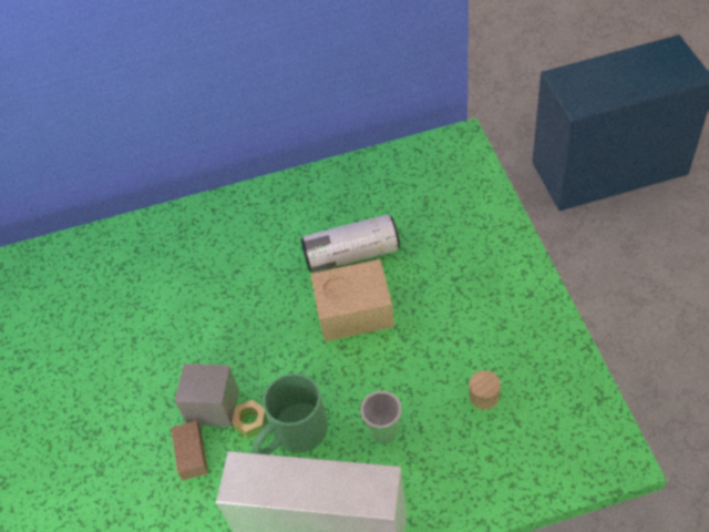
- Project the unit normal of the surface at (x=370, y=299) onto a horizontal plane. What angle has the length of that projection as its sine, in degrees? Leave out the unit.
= 0
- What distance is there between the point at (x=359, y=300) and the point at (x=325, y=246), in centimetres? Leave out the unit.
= 10.8
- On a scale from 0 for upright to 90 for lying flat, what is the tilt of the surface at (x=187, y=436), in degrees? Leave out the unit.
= 90
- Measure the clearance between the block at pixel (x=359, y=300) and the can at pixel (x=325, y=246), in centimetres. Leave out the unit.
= 2.9
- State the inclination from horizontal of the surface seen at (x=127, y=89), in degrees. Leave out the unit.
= 90
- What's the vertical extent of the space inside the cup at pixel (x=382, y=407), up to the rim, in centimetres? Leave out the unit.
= 6.3
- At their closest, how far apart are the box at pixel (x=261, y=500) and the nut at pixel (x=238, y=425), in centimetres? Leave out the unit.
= 8.0
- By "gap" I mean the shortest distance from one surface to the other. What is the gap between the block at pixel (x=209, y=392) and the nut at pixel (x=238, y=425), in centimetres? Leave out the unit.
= 0.5
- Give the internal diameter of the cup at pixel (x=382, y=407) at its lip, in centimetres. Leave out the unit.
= 4.2
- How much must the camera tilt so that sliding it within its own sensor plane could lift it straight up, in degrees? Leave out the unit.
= 54
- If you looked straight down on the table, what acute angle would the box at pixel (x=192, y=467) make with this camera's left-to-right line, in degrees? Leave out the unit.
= 76
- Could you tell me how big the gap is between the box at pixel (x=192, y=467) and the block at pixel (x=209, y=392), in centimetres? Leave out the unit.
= 0.5
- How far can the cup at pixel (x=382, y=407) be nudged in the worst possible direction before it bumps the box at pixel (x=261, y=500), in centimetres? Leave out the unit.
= 7.7
